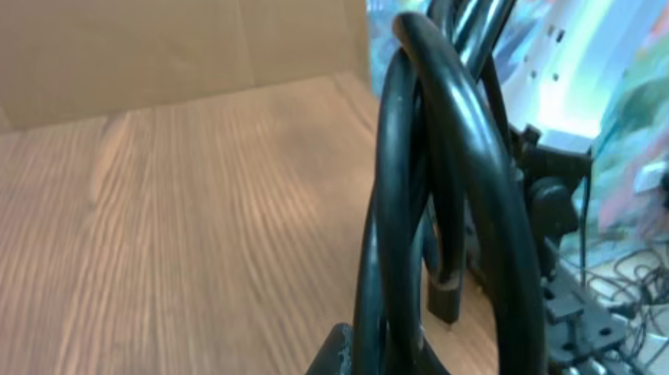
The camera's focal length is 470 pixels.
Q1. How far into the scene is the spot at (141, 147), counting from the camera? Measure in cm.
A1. 69.8 cm

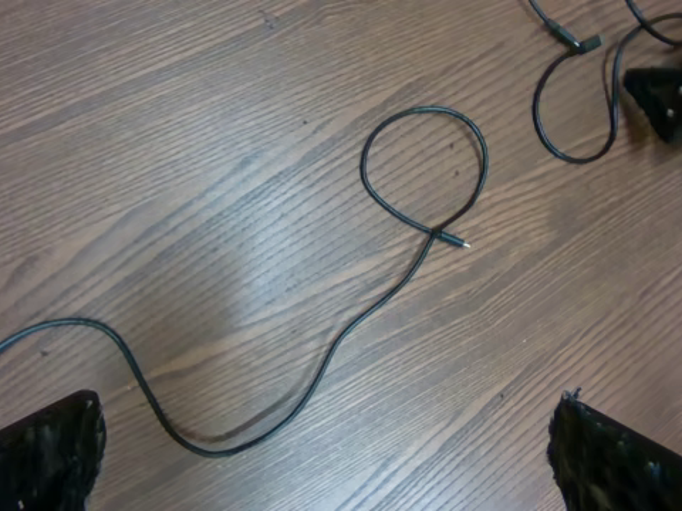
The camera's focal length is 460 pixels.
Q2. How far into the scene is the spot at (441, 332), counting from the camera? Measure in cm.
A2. 41.6 cm

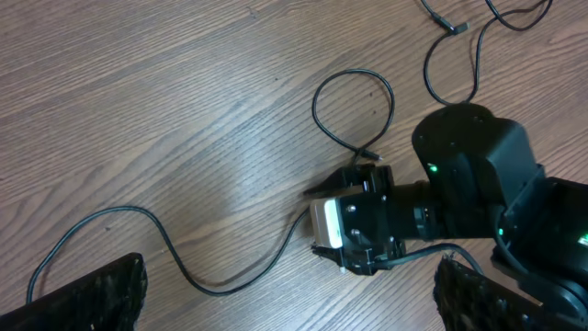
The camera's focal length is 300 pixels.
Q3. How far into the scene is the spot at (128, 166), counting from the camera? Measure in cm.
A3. 35.3 cm

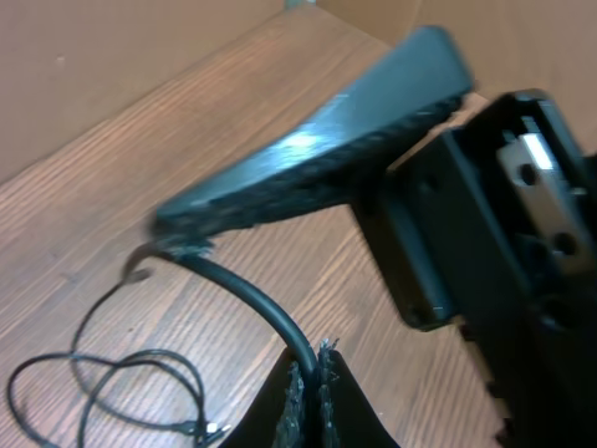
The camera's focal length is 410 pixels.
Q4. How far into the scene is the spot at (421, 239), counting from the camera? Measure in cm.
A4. 12.8 cm

